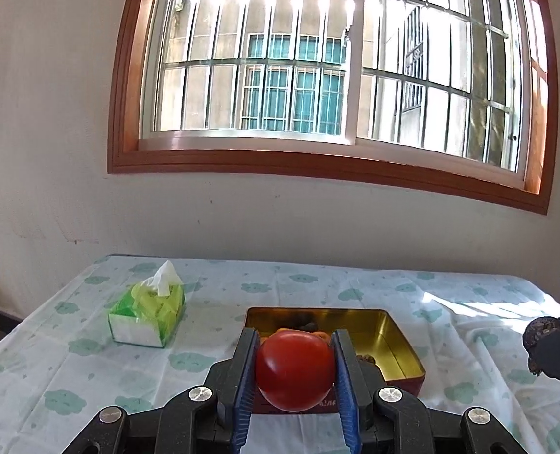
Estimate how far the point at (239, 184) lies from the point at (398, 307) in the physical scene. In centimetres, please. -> My estimate is 54.2 cm.
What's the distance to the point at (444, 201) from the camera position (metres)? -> Roughly 0.824 m from the viewpoint.
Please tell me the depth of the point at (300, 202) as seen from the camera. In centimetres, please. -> I'd estimate 85.9 cm.
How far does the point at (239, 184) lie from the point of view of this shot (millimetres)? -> It's 860 mm away.
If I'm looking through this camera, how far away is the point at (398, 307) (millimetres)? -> Looks like 583 mm.
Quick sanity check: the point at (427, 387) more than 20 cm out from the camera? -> Yes.
